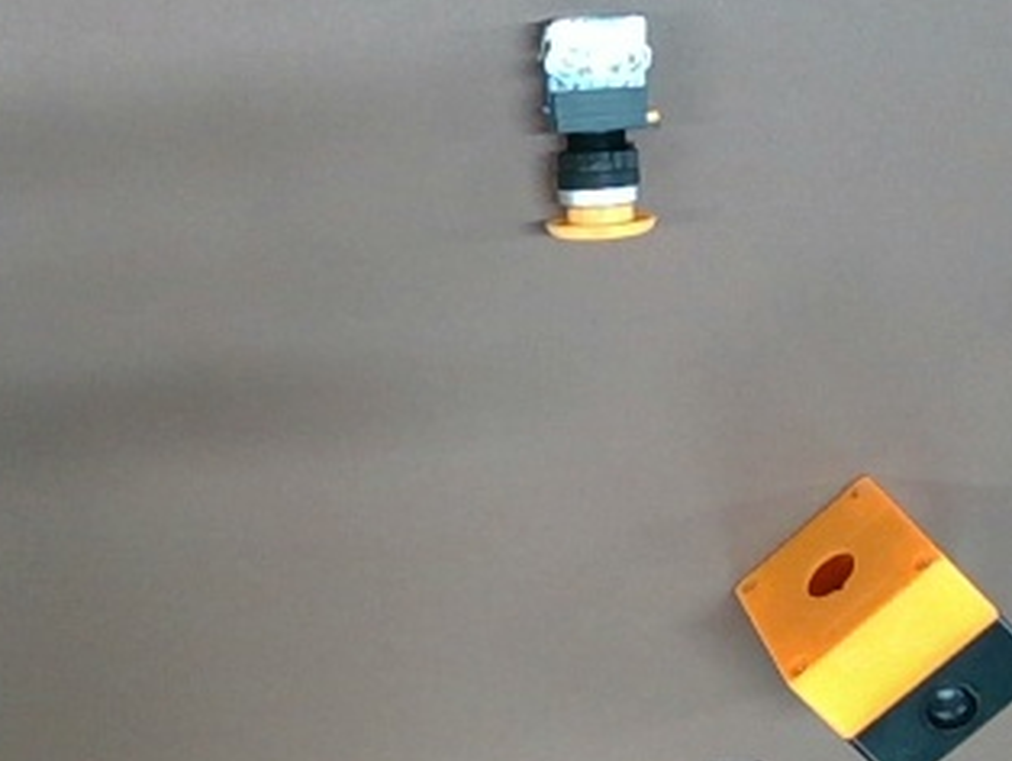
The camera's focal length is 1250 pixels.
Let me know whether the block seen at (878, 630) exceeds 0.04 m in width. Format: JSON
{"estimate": true}
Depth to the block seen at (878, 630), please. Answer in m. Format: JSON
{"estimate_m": 0.430}
